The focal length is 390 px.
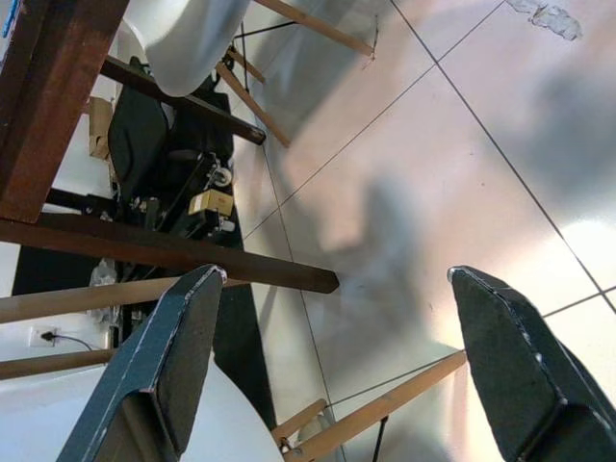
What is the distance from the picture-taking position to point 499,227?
0.713 meters

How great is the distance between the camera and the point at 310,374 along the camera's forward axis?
0.956 meters

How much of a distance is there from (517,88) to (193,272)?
81.4 cm

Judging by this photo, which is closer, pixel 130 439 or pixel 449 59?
pixel 130 439

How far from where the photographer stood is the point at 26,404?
0.859 feet

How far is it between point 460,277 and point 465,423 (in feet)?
2.304

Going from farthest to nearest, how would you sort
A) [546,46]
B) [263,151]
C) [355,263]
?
[263,151] > [355,263] > [546,46]

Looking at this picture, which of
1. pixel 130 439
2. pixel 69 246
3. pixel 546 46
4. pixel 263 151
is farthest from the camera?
pixel 263 151

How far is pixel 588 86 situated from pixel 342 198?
21.54 inches

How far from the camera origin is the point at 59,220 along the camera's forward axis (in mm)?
530

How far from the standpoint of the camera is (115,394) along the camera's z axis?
0.067m

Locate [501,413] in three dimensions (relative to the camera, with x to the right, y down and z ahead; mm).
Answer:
(41, 41, 84)

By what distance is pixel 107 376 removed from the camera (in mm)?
71

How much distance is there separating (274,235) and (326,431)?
29.66 inches

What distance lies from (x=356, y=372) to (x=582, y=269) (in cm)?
47.9

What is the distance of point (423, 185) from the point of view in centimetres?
83.9

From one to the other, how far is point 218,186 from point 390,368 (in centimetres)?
89.6

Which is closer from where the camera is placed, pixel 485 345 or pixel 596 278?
pixel 485 345

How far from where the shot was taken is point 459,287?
0.358 ft

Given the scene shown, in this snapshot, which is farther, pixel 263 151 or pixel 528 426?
pixel 263 151

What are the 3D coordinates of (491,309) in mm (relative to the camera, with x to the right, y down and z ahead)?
(42, 19, 90)

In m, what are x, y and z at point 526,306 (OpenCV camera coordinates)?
(0.047, 0.018, 0.085)

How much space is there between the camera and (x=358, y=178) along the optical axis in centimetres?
98.4
